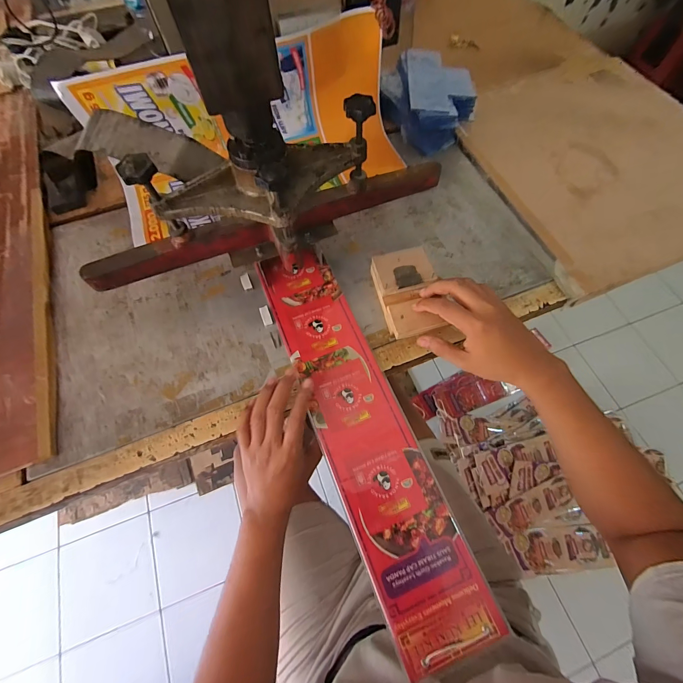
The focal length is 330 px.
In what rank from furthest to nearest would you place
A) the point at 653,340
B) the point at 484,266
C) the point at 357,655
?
1. the point at 653,340
2. the point at 484,266
3. the point at 357,655

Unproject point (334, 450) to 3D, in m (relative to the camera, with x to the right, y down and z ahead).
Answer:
(-0.008, 0.129, 0.387)

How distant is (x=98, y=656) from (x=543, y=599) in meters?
1.437

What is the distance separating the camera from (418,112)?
1.714 ft

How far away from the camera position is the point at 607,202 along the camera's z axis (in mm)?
538

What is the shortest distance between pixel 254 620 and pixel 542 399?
42.4 cm

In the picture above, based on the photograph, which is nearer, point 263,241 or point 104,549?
point 263,241

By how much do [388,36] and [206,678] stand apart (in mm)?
869

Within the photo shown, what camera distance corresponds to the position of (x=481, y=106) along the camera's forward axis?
0.644m

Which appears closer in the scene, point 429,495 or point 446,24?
point 429,495

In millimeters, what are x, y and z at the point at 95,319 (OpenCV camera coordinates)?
(-348, -32, 479)

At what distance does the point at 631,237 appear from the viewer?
0.524 m

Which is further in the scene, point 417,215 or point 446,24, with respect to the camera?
point 446,24

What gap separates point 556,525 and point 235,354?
125.8 cm

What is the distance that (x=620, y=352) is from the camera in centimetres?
155.5

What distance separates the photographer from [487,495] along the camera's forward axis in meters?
1.021

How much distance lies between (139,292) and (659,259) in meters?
0.797

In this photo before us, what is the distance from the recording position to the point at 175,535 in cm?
115.5

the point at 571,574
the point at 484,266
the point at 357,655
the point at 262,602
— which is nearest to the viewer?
the point at 357,655

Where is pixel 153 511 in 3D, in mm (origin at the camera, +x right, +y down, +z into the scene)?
(-672, 611, 1185)

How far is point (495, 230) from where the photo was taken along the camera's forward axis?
0.524 m

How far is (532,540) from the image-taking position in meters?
1.102

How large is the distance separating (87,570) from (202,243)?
4.337 ft
